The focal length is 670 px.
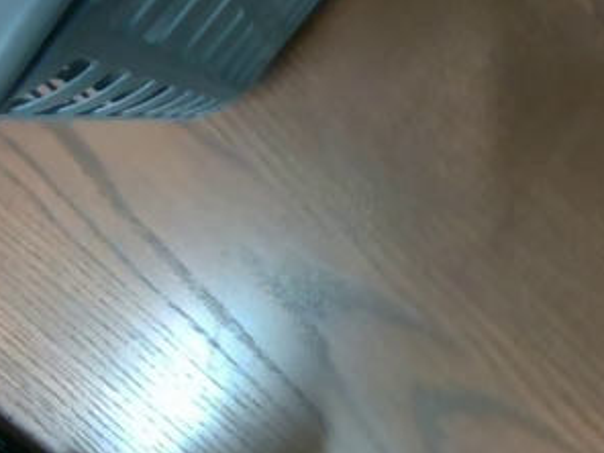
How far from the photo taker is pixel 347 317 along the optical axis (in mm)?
364

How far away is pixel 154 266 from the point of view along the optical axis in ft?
1.238

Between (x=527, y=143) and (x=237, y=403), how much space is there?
8.44 inches

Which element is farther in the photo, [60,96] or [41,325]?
[41,325]

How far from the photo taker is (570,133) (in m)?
0.344

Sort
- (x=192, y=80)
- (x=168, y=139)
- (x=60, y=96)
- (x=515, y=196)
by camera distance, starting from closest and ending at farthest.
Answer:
(x=60, y=96)
(x=192, y=80)
(x=515, y=196)
(x=168, y=139)

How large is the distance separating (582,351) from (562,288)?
0.124 ft

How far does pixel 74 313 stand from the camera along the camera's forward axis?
38.5cm

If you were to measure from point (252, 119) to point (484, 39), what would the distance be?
13.0 centimetres

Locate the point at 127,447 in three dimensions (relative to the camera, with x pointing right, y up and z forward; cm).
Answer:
(-9.8, -12.7, 38.4)

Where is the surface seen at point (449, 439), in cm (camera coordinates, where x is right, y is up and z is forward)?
(8.3, -12.0, 35.8)

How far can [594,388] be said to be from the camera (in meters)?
0.346

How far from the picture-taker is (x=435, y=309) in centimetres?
35.7

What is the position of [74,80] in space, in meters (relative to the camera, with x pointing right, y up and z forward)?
(-0.063, 0.041, 0.200)

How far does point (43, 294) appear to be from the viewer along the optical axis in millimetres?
387

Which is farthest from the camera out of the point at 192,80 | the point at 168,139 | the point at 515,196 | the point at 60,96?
the point at 168,139

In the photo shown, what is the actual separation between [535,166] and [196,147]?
182 mm

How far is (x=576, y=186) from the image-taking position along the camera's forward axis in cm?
34.5

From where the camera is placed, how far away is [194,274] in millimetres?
375

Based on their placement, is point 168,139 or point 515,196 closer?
point 515,196

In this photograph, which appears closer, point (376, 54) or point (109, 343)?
point (376, 54)

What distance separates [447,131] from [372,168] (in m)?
0.045

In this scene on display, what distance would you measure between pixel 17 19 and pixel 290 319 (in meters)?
0.263
